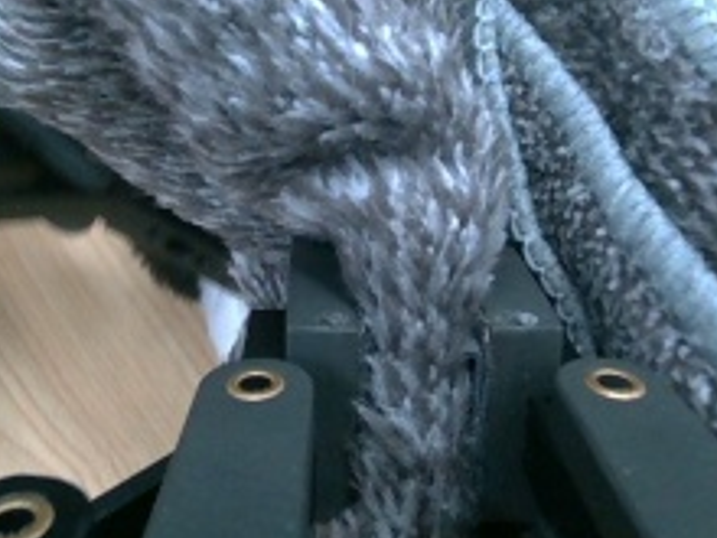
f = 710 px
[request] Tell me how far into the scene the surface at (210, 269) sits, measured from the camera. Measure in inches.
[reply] 4.9 inches.
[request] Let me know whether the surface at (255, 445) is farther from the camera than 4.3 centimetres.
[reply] Yes.
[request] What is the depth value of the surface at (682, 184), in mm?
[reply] 95 millimetres.
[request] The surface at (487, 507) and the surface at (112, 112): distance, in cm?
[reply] 6.5 centimetres.
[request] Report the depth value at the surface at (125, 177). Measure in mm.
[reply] 93 millimetres.
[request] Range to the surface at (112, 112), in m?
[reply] 0.086 metres.
